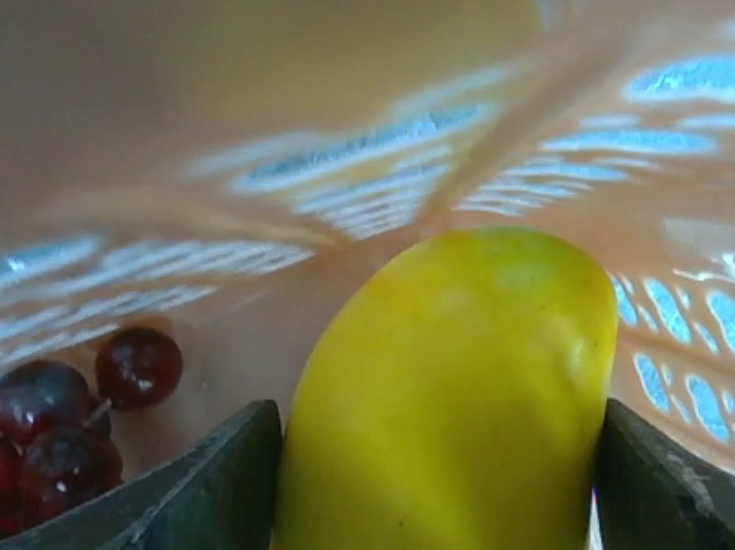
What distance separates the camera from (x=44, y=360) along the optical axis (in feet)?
0.504

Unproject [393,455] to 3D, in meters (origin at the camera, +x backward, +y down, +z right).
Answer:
(-0.118, 0.030, 0.004)

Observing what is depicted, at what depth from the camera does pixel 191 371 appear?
171mm

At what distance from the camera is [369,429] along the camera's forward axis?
0.121 metres

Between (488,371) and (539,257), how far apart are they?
2.5 centimetres

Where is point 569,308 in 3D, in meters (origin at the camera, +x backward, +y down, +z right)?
(-0.127, 0.006, 0.037)

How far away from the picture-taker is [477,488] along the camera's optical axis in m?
0.115

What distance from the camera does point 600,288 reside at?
5.23 inches

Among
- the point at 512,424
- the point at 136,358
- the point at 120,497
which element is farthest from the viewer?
the point at 136,358

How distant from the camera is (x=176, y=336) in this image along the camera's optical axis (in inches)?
6.64

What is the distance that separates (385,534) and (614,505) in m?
0.040

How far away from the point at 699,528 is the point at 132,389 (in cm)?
11.9

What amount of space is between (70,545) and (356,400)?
56mm

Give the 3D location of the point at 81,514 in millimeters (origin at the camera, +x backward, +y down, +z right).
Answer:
(-89, 29, -35)

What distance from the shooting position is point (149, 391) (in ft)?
0.524

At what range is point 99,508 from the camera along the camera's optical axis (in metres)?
0.091

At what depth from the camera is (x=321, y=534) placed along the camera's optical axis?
0.396 feet

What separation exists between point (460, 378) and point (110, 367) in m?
0.080

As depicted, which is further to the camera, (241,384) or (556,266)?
(241,384)

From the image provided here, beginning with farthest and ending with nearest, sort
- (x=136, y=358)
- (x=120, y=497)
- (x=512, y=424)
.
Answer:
(x=136, y=358) → (x=512, y=424) → (x=120, y=497)

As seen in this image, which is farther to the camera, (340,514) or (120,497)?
(340,514)
